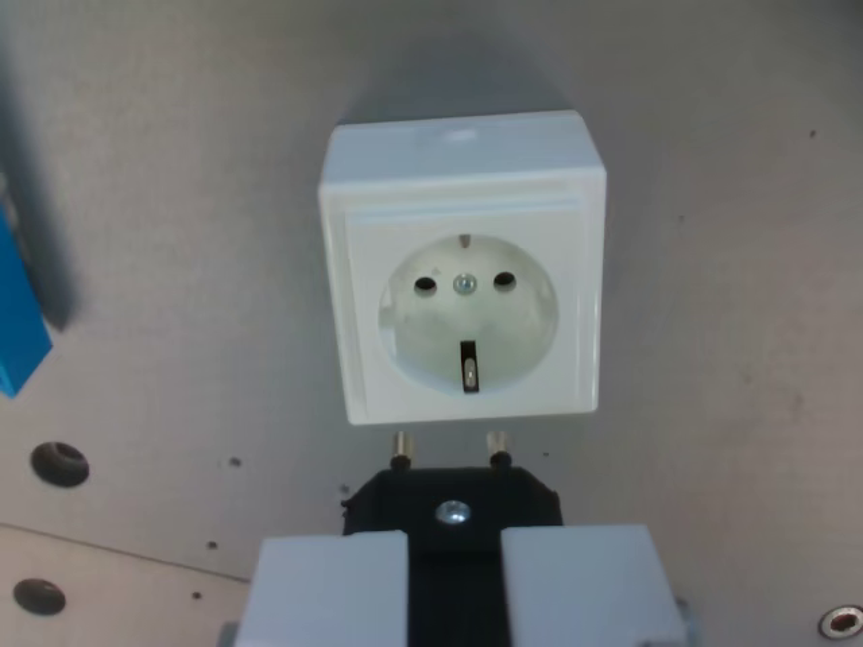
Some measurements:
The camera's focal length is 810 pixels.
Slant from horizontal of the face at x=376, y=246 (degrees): 1°
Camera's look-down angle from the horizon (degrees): 62°
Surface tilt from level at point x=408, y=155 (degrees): 88°
